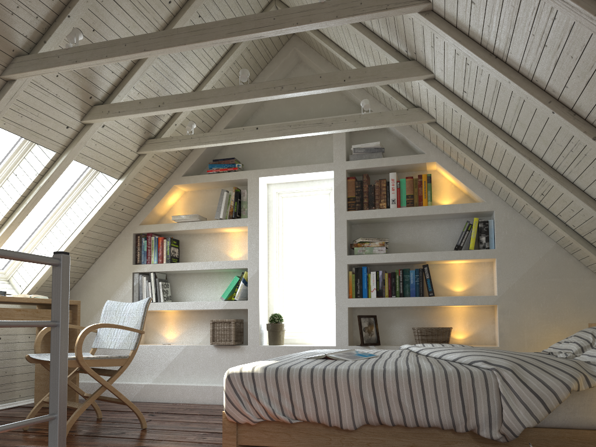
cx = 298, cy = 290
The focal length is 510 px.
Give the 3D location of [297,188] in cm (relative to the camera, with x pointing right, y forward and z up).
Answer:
(0, 418, 83)

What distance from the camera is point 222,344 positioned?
400cm

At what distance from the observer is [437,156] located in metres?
3.67

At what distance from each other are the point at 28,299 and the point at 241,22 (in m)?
2.29

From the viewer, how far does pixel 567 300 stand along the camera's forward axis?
3391 millimetres

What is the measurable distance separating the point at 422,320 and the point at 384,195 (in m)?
0.97

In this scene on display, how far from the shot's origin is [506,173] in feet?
9.89

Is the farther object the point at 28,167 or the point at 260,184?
the point at 260,184

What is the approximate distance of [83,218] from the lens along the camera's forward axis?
3884 mm

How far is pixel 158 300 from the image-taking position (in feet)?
13.9

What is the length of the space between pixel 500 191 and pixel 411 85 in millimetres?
972

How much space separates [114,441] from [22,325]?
64.9 inches

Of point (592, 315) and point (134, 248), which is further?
point (134, 248)

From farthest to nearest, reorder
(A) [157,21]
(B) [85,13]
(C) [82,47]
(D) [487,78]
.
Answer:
(A) [157,21], (B) [85,13], (C) [82,47], (D) [487,78]

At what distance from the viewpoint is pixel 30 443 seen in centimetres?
269

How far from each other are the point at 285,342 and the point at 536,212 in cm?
205

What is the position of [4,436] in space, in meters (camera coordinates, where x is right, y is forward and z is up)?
(-1.65, 2.87, -0.82)

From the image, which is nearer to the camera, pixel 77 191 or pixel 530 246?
pixel 530 246

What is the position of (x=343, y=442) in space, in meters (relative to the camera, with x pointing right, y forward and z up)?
(0.17, 1.93, -0.58)

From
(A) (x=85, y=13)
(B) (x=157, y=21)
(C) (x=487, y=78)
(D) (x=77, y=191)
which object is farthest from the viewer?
(D) (x=77, y=191)

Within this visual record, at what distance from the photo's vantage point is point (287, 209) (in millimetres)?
4343

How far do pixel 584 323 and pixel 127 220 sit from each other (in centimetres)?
353

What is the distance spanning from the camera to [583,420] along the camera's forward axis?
1.71 m
